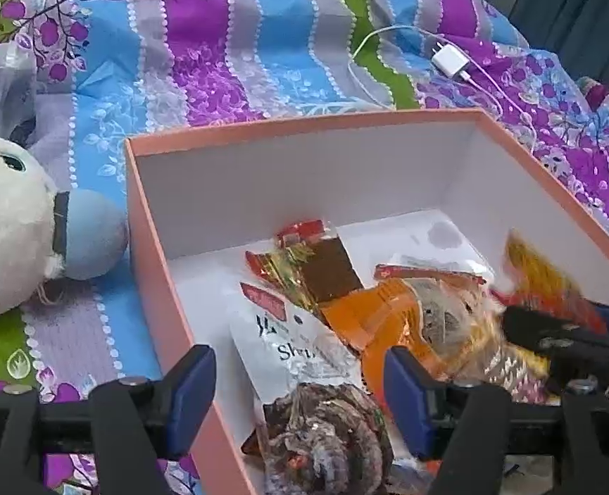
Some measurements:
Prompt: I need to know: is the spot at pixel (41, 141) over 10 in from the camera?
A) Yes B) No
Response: A)

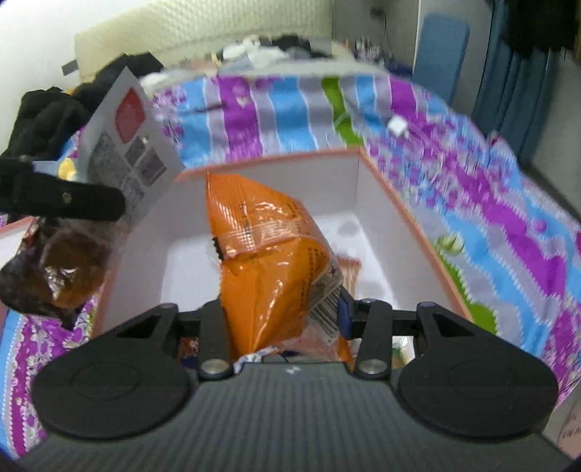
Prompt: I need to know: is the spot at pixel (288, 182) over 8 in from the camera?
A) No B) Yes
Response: B)

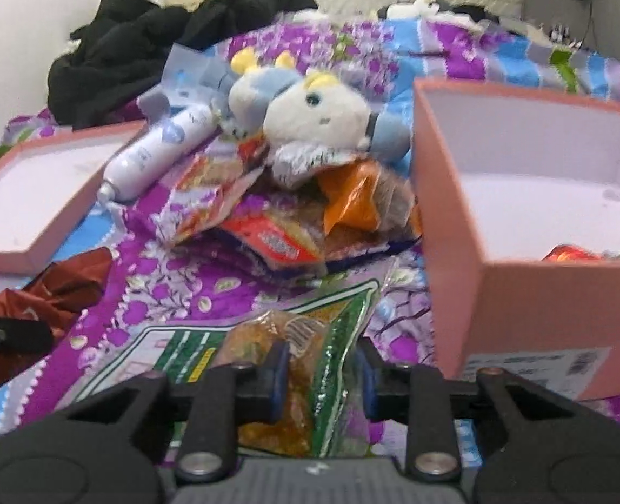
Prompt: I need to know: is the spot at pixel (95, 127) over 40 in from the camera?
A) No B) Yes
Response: A)

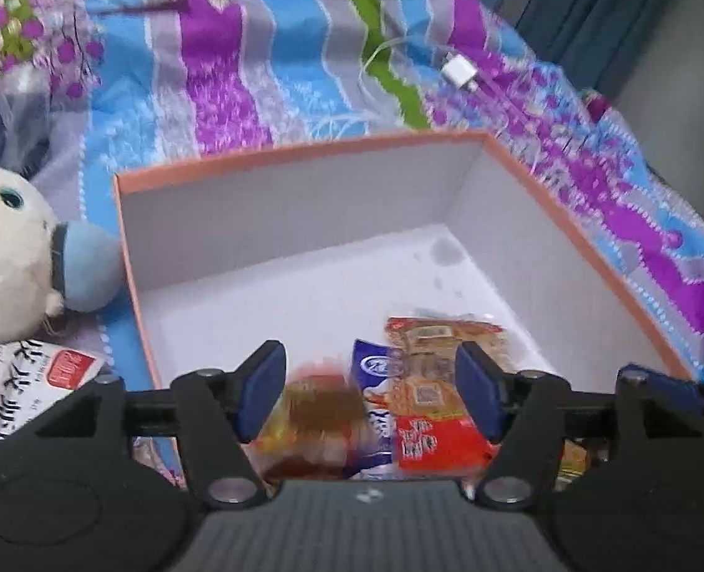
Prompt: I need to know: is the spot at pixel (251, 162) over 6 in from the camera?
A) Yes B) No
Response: A)

